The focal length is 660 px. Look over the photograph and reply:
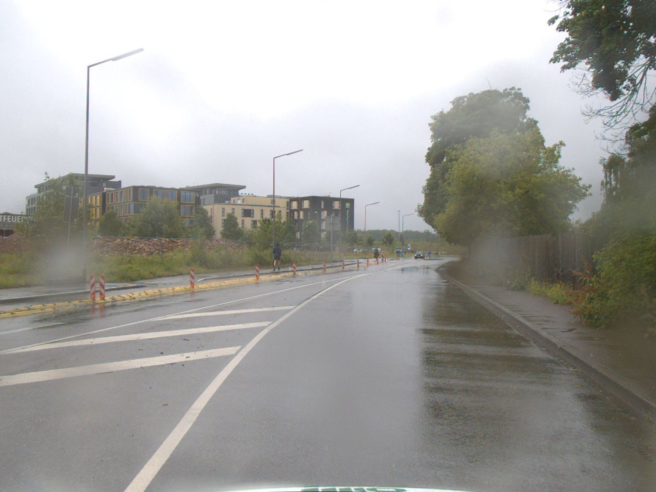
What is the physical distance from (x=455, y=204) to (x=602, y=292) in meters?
25.1

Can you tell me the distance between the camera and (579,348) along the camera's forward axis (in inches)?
399

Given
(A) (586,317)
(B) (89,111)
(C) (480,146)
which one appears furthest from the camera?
(C) (480,146)

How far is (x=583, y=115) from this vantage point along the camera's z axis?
2575 cm

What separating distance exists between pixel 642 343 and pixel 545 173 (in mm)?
29019

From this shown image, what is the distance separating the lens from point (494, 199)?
128 feet

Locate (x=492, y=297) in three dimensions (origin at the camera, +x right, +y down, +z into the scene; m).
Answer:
(5.08, 1.52, 20.56)

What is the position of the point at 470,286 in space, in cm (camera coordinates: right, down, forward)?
(575, 156, 2671)

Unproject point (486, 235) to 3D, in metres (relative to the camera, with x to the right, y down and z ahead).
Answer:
(8.83, -0.55, 36.95)

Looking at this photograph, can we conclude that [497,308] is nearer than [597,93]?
Yes

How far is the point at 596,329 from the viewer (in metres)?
12.4

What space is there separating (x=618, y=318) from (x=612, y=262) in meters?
1.47

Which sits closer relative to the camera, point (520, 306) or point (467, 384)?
point (467, 384)

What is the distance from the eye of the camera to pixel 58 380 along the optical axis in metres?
7.25

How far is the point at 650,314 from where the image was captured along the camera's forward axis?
11.9 metres

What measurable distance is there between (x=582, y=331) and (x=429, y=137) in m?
38.8

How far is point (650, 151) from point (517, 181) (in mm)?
10457

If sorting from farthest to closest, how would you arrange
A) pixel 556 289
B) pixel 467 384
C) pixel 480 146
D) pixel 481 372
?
pixel 480 146 > pixel 556 289 > pixel 481 372 > pixel 467 384

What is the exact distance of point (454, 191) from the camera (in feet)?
129

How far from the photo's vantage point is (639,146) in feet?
82.0

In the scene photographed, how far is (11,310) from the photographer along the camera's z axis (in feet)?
50.3

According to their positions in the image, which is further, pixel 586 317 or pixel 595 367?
pixel 586 317

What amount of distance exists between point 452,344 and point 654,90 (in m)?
19.3
